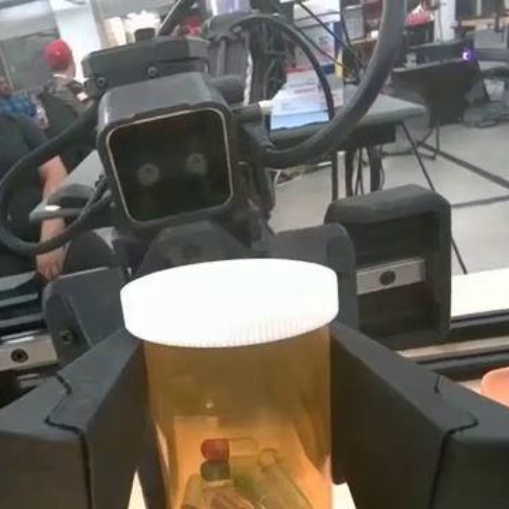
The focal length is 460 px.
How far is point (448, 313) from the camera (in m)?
0.179
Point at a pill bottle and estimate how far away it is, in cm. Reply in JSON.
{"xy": [229, 318], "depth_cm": 7.9}
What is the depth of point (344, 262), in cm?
15.3
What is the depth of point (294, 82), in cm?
98.2
